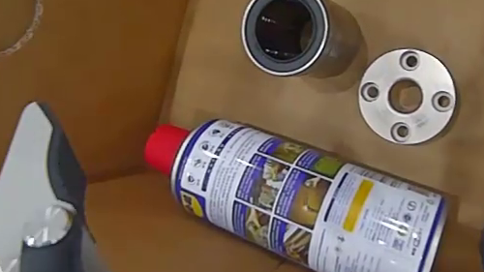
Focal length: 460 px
Prompt: If someone blew on the round metal flange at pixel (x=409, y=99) from the side facing away from the middle of the photo, which way would it drift in the image, left or right?
Response: Left.

Prompt: Slicing the image top to bottom at a point between the red cap at pixel (x=164, y=144) and the round metal flange, would the round metal flange be in the right or left half?
Response: Right.

Prompt: Ranking the objects by how close they appear to the image's bottom edge, closest first, does the round metal flange rank above the red cap at pixel (x=164, y=144)?
Response: No.

Prompt: Which vertical edge of the picture, right or left, is nearest to the red cap at pixel (x=164, y=144)?
Response: Left.

